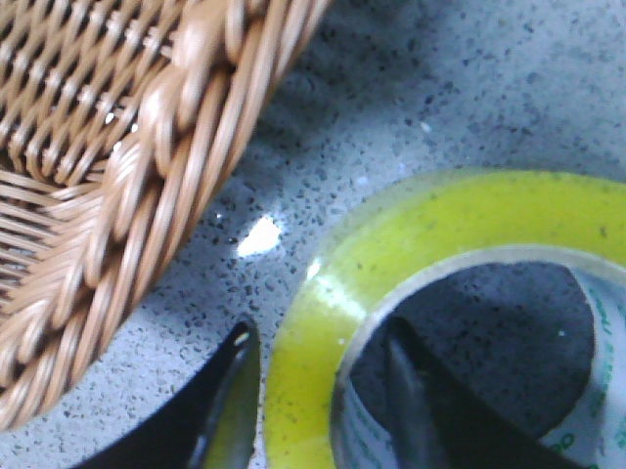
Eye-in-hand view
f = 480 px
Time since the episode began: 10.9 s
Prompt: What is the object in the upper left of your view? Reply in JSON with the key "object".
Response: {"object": "wicker basket"}

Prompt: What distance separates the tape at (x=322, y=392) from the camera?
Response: Around 0.103 metres

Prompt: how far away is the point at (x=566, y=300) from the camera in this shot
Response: Around 0.147 metres

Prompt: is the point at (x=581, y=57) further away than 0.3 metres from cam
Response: No

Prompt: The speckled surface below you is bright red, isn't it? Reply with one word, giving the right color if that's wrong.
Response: Gray

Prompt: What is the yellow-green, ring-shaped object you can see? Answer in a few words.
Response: A roll of tape

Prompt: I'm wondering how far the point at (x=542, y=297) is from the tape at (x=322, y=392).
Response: Around 0.082 metres

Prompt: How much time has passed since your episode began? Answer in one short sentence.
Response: 10.9 s have passed since the episode began.

